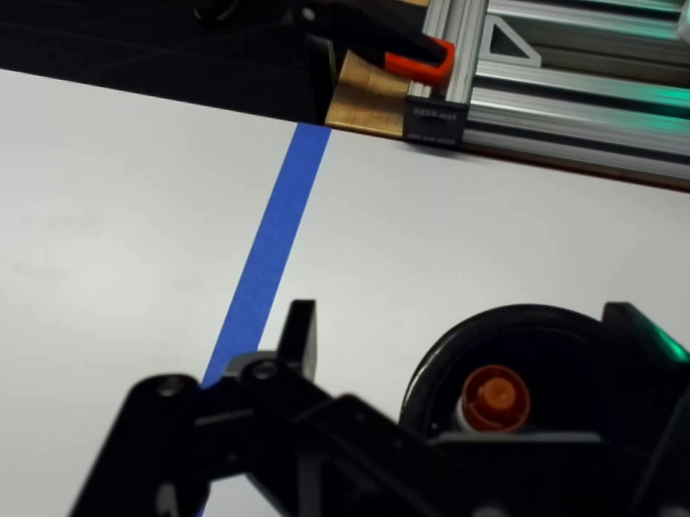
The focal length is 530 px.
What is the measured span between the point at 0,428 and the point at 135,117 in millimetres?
208

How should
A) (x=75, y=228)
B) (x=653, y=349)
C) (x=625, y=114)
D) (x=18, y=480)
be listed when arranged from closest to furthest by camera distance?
1. (x=653, y=349)
2. (x=18, y=480)
3. (x=625, y=114)
4. (x=75, y=228)

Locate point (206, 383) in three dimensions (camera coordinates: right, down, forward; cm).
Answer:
(-7.5, 6.8, 28.7)

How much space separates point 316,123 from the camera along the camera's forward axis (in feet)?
1.177

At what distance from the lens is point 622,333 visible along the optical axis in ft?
0.469

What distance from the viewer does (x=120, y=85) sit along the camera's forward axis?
1.255ft

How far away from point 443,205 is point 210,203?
14.6 centimetres

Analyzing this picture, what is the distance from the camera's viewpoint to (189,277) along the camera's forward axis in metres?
0.313

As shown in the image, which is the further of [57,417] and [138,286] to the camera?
[138,286]

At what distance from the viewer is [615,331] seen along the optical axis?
5.83 inches

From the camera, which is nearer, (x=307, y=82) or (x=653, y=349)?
(x=653, y=349)

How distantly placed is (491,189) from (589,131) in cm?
6.4

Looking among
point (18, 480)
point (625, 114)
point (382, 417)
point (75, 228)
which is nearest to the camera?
point (382, 417)

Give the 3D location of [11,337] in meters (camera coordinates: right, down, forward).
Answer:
(-0.190, 0.045, 0.305)

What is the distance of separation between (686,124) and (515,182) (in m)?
0.096

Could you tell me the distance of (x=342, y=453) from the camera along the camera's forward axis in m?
0.084

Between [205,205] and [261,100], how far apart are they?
0.091 meters

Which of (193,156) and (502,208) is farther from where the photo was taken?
(193,156)

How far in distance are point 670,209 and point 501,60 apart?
13.6 cm

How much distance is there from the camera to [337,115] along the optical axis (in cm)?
35.7

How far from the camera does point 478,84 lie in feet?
1.036

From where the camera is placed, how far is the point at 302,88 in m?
0.374

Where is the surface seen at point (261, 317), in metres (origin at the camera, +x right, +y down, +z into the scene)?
(-0.047, 0.033, 0.300)
